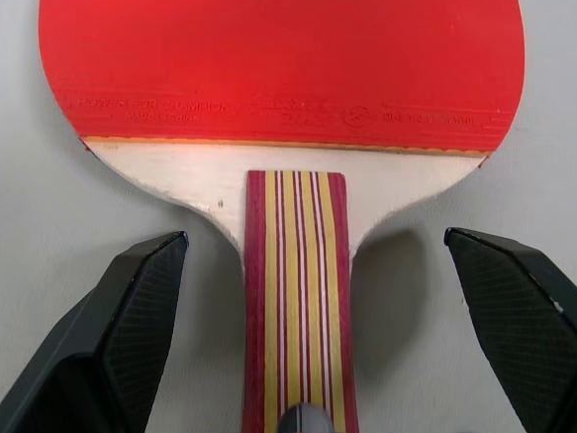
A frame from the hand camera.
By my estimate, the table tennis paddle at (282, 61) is 11 cm from the camera.
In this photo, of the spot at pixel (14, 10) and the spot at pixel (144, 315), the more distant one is the spot at pixel (14, 10).
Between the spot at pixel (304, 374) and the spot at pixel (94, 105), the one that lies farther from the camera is the spot at pixel (94, 105).
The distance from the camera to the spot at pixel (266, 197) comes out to 9 cm.
